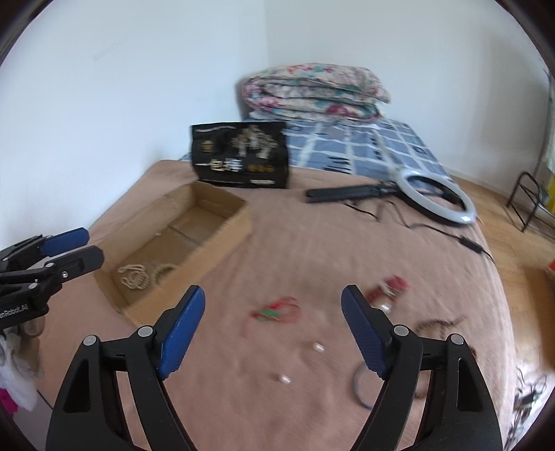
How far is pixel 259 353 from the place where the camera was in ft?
0.724

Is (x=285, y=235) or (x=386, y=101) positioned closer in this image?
(x=285, y=235)

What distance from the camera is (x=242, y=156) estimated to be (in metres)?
0.450

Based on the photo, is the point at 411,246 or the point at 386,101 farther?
the point at 386,101

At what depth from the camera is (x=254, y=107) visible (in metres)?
0.996

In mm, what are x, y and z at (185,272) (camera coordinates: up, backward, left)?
(-53, -255, 113)

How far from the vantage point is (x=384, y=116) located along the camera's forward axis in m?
1.196

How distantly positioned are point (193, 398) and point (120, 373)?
0.116 meters

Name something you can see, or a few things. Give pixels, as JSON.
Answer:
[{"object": "red string ornament", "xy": [276, 312]}, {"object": "pearl necklace", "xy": [134, 276]}, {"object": "brown bead strand", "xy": [441, 323]}, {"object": "ring light", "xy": [435, 196]}, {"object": "grey ring", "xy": [361, 387]}]

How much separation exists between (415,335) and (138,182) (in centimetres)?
70.6

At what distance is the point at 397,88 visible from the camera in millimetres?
1021

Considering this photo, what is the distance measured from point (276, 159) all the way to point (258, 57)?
1.156m

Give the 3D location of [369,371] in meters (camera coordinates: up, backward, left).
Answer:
(-0.163, -0.190, -0.111)

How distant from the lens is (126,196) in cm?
50.2

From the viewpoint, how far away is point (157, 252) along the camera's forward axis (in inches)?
13.45

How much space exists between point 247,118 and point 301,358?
1247 mm

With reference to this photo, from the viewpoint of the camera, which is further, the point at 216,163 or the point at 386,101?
the point at 386,101

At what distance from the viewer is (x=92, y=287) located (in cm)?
28.4
